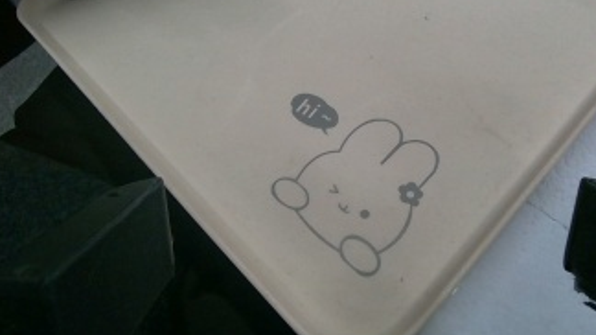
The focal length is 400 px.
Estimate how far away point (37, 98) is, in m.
0.367
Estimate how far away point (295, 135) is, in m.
0.219
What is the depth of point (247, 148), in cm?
22.0
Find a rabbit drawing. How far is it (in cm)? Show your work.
Position in the image: (355, 192)
Edge pixels: (317, 237), (405, 141)
Size in pixels = √((405 - 317)² + (237 - 141)²) = 130 px
Physical size ≈ 6.7 cm
Distance = focal length × physical size / size in pixels = 400 × 6.7 / 130 = 20.6 cm
